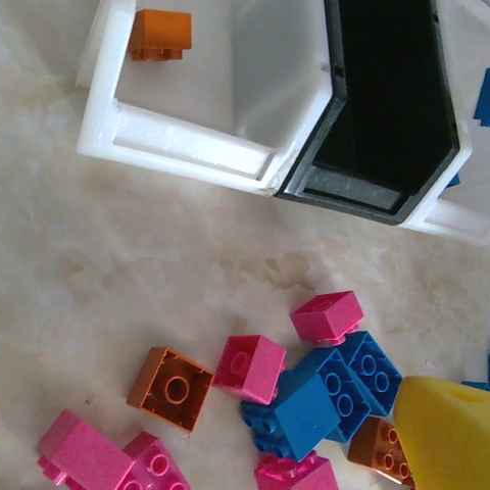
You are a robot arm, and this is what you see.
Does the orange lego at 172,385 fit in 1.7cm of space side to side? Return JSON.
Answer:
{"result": false}
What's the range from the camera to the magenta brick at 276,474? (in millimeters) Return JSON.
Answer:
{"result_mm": 220}
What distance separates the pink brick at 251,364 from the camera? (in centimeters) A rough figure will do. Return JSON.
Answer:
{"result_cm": 21}
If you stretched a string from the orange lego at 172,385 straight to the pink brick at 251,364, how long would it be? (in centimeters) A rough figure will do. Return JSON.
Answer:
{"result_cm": 4}
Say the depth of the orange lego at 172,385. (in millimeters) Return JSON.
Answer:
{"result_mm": 204}
